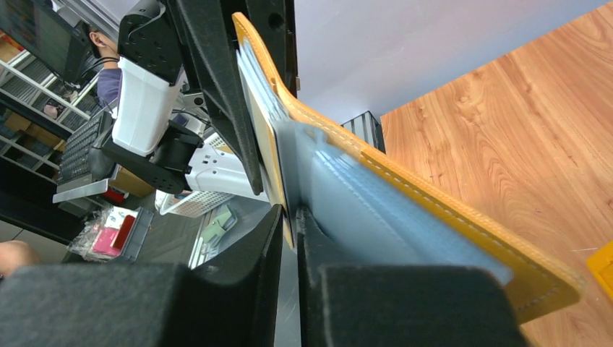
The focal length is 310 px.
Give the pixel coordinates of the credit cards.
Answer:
(266, 152)

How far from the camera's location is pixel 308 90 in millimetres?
710

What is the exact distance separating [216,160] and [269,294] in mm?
394

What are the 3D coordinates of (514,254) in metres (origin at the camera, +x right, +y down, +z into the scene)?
(0.048, 0.019, 0.070)

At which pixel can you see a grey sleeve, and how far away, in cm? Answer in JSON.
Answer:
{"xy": [376, 210], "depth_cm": 8.5}

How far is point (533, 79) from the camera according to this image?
20.02 inches

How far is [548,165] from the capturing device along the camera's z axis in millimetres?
420

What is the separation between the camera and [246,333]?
62 millimetres

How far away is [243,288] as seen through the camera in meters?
0.055

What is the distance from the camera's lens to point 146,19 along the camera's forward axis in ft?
0.839

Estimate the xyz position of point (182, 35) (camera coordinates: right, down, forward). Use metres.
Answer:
(-0.074, -0.083, 0.190)

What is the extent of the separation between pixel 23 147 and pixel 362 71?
4.763 m

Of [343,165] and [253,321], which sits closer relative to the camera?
[253,321]

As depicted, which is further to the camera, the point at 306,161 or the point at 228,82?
the point at 228,82

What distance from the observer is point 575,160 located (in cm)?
40.2

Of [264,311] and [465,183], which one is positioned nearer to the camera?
[264,311]

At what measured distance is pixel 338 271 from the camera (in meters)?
0.034

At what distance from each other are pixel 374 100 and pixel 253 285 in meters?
0.698

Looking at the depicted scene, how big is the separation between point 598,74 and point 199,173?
1.965ft
